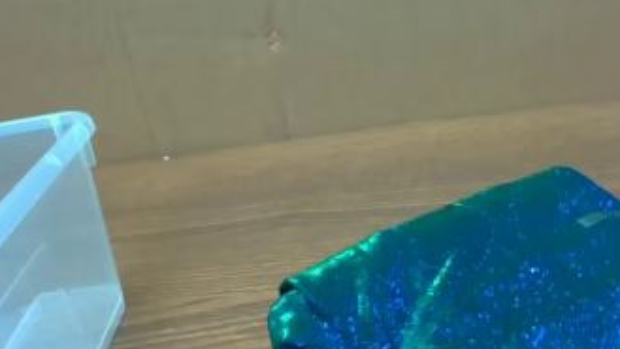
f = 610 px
Which sits further from the lens, the spot at pixel (539, 216) or the sparkly cloth at (521, 314)? spot at pixel (539, 216)
What is the depth value of the spot at pixel (321, 340) in centimetres? Number only. 32.5
At what distance from the camera does the spot at pixel (174, 59) appear in centimetres? Number only. 62.1
For this image, determine the depth of the spot at pixel (505, 74). [centimetres] Number only. 60.2
what depth is the spot at pixel (221, 187) at
[centimetres] Number only. 56.5
Identify the one closer to the camera: the spot at pixel (490, 33) or the spot at pixel (440, 231). spot at pixel (440, 231)
